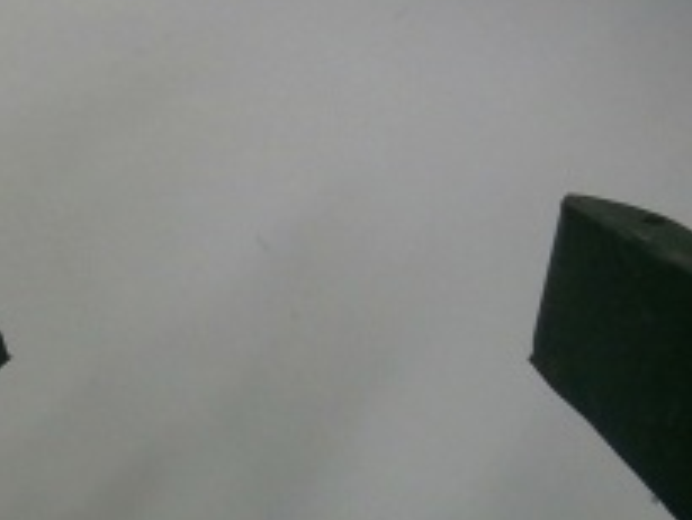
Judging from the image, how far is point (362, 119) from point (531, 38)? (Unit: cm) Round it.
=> 6
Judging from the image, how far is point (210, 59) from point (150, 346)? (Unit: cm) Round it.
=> 9
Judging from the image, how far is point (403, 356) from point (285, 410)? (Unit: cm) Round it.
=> 3
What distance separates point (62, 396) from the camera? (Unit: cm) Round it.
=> 16
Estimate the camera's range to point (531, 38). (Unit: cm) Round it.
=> 23
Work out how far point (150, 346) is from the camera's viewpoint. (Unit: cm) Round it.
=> 17
